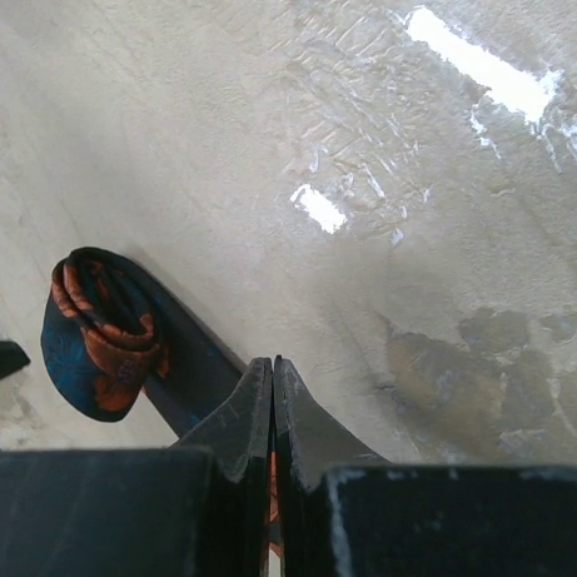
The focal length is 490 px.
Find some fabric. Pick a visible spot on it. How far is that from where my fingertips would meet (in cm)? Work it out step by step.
Where the fingertips would meet: pixel (273, 367), depth ≈ 14.9 cm
Fabric: pixel (102, 343), depth ≈ 18.8 cm
Ahead = object depth - fingertip depth = 18.8 - 14.9 = 3.9 cm
Right of the fingertips ≈ -6.6 cm
Down from the fingertips ≈ -0.4 cm
Total distance = sqrt(ahead^2 + right^2 + down^2) = sqrt(3.9^2 + (-6.6)^2 + (-0.4)^2) = 7.7 cm
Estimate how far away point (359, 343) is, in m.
0.174
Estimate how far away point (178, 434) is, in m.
0.230
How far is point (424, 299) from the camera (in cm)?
15.9
